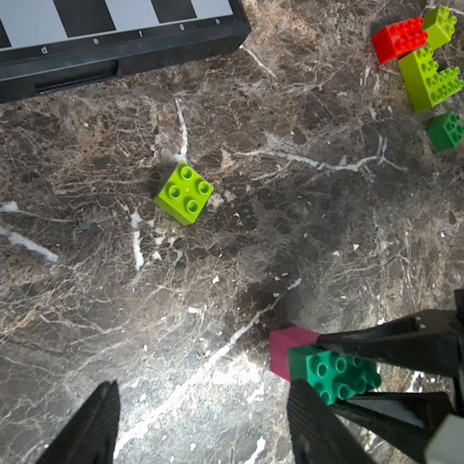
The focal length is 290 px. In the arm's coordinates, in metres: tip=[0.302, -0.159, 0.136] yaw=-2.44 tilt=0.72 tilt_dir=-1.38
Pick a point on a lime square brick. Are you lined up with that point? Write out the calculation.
Lime square brick: at (186, 190)
Going straight down, the gripper lands at: (131, 328)
Gap right in the image ≈ 0.034 m
Gap up in the image ≈ 0.091 m
Image right, in the arm's axes = (cos(yaw), sin(yaw)) = (cos(-2.44), sin(-2.44)) = (-0.764, -0.645)
Image up, in the arm's axes = (-sin(yaw), cos(yaw)) = (0.645, -0.764)
Move = gap right * image right + gap up * image up = 0.034 * (-0.764, -0.645) + 0.091 * (0.645, -0.764) = (0.033, -0.091) m
New position = tip + move = (0.302, -0.159) + (0.033, -0.091) = (0.335, -0.250) m
Distance to move = sqrt(0.033^2 + (-0.091)^2) = 0.097 m
Lined up (within 0.02 m)? 0.097 >= 0.02, so no
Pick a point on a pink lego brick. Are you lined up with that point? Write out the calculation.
Pink lego brick: at (291, 337)
Going straight down, the gripper lands at: (131, 328)
Gap right in the image ≈ 0.120 m
Gap up in the image ≈ -0.012 m
Image right, in the arm's axes = (cos(yaw), sin(yaw)) = (cos(-2.44), sin(-2.44)) = (-0.764, -0.645)
Image up, in the arm's axes = (-sin(yaw), cos(yaw)) = (0.645, -0.764)
Move = gap right * image right + gap up * image up = 0.120 * (-0.764, -0.645) + (-0.012) * (0.645, -0.764) = (-0.099, -0.068) m
New position = tip + move = (0.302, -0.159) + (-0.099, -0.068) = (0.203, -0.227) m
Distance to move = sqrt((-0.099)^2 + (-0.068)^2) = 0.120 m
Lined up (within 0.02 m)? 0.120 >= 0.02, so no
